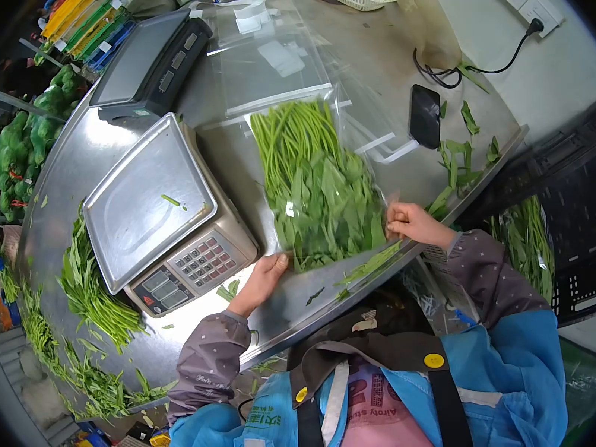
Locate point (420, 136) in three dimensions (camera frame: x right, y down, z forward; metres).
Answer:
(0.557, -0.400, 0.881)

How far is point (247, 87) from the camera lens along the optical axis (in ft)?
1.554

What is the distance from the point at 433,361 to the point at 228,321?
0.936 feet

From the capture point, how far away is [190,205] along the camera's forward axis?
36.2cm

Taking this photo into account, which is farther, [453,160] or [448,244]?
[453,160]

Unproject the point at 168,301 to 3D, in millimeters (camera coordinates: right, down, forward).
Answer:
(-288, 172, 429)

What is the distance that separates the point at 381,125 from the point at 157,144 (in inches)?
18.65

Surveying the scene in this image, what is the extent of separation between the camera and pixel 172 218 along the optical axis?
364 mm

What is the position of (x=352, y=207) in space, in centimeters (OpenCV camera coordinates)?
(9.7, -2.9, 40.4)

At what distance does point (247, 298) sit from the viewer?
34.5cm

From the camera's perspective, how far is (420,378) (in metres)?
0.169

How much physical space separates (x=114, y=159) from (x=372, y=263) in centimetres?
76.7

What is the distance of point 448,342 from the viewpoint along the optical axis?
20.9 centimetres

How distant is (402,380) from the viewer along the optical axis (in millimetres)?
176

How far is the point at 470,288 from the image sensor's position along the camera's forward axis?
0.956 ft

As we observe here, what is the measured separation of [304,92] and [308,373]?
20.39 inches

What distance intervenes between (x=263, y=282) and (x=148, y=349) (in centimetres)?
47.0

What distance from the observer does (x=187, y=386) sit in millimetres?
236

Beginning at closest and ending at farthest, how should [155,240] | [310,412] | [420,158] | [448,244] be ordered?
[310,412] → [448,244] → [155,240] → [420,158]

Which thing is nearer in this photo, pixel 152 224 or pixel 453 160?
pixel 152 224

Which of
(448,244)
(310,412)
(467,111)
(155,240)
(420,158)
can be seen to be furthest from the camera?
(420,158)

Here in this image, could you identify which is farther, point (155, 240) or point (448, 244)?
point (155, 240)

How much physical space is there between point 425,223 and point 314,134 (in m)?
0.259
